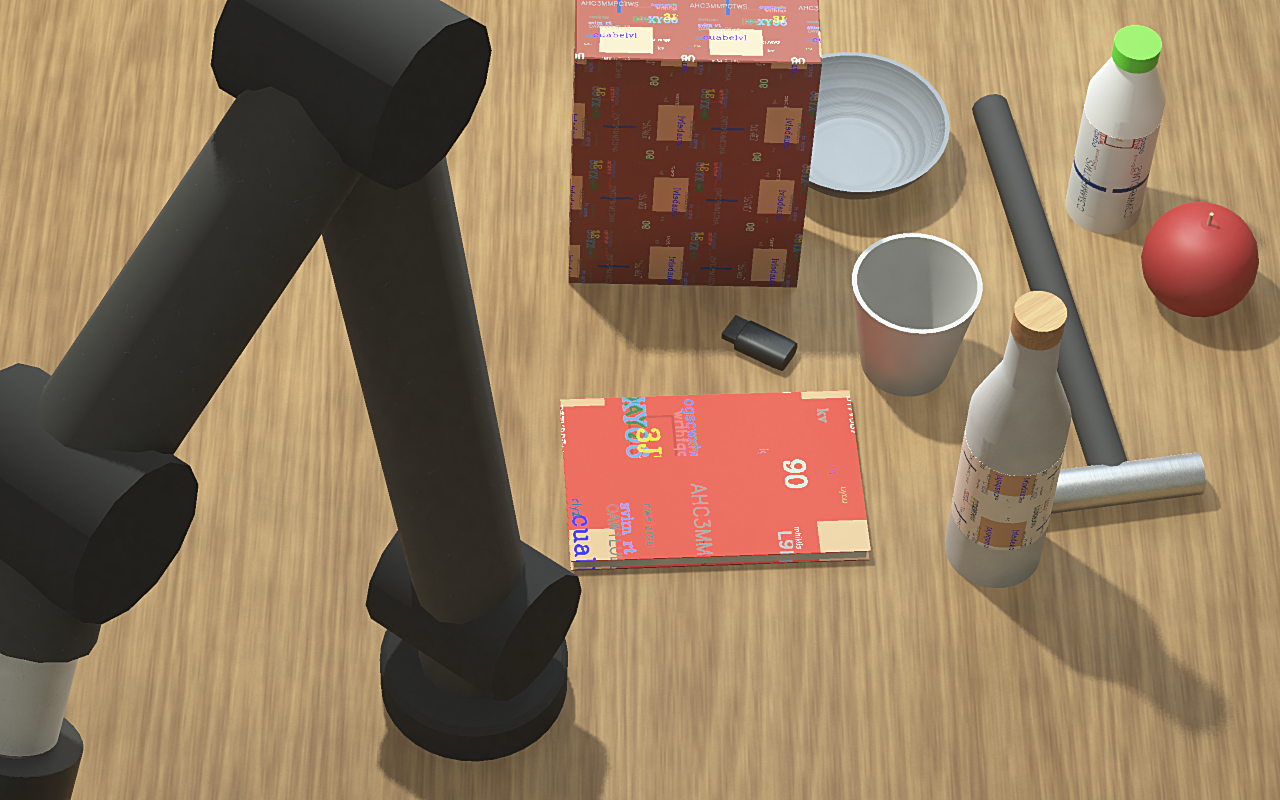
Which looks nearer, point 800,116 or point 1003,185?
point 800,116

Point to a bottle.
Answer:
(1118, 135)

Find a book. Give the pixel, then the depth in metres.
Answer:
(712,480), 2.148 metres

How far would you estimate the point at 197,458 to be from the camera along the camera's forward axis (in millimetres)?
2157

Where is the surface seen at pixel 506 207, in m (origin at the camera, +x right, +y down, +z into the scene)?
(-0.089, -0.128, 2.295)

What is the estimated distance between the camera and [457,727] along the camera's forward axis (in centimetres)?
200.1

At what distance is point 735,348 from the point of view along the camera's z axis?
2.220m

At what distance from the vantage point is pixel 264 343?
2216mm

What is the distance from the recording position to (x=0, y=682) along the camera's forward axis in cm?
157.1

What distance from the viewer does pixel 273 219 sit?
1516 millimetres

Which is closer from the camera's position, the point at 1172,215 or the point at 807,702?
the point at 807,702

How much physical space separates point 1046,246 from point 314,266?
47.9 centimetres

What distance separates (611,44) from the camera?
2.096 metres

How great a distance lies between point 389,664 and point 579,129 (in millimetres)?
359

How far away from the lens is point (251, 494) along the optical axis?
2.141 metres

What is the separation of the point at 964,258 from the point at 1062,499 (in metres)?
0.166

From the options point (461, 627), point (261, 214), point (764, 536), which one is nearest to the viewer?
point (261, 214)

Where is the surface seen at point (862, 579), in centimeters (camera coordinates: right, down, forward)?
(13.7, 11.0, 211.9)

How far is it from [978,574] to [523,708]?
302 mm
